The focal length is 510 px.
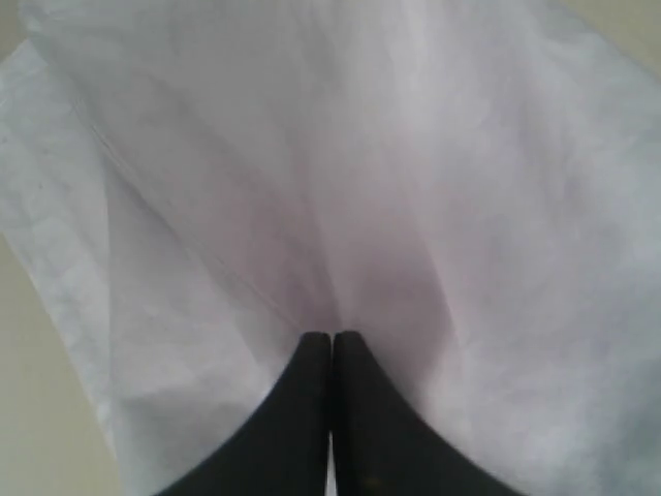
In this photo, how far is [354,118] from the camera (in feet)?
0.624

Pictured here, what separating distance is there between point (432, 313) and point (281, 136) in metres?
0.092

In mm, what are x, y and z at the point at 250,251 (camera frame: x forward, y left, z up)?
(186, 29, -9)

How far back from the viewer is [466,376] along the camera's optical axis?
146 millimetres

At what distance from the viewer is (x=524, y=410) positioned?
0.136 m

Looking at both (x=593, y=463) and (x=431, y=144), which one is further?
(x=431, y=144)

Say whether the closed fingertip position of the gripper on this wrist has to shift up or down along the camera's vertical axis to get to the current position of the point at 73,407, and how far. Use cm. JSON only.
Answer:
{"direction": "down", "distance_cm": 3.0}

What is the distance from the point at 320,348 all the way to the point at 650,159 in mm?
114

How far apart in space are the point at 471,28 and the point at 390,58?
31mm

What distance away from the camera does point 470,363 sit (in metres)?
0.147

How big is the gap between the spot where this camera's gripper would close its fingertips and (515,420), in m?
0.053

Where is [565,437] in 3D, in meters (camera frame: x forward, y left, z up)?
(0.130, -0.060, -0.053)

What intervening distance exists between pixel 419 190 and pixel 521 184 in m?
0.032

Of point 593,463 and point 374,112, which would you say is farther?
point 374,112

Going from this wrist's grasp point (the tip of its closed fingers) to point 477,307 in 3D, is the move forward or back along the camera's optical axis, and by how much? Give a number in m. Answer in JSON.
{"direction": "forward", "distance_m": 0.032}

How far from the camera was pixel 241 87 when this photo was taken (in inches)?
8.58

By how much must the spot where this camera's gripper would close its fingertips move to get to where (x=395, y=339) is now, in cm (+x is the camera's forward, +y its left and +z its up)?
(3.5, -1.9, 0.0)

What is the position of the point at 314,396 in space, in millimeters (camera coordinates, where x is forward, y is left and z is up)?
(87, 2, -29)

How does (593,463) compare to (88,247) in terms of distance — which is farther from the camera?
(88,247)

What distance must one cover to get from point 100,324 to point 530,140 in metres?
0.167

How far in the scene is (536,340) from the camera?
14.3cm

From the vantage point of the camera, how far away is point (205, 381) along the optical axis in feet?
0.553

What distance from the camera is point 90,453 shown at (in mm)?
174

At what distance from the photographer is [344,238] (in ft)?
0.573

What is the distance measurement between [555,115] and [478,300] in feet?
0.213
